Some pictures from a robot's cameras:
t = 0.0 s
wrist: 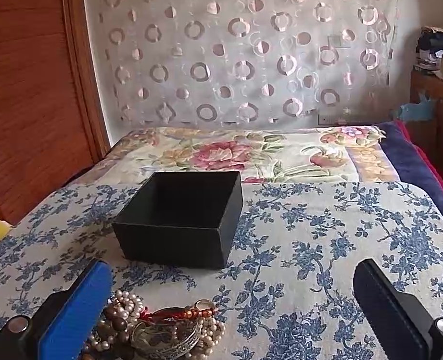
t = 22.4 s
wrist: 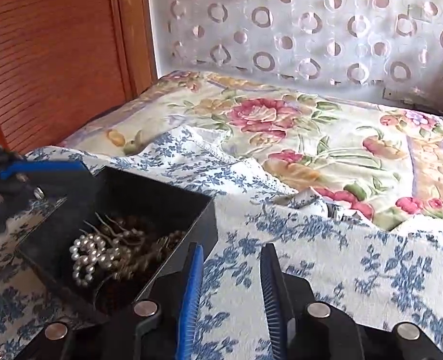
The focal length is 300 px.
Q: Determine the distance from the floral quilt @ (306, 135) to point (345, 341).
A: 98.2 centimetres
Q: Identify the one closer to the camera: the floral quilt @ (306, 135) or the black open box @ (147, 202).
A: The black open box
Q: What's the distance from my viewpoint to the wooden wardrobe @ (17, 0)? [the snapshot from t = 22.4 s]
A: 67.7 centimetres
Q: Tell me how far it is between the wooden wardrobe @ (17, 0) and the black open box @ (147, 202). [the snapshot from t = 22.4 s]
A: 96.2 centimetres
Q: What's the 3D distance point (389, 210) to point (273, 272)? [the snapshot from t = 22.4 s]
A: 68.9 centimetres
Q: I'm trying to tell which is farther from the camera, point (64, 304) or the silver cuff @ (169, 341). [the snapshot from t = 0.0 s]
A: The silver cuff @ (169, 341)
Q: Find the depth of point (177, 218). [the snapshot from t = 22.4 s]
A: 26.7 centimetres
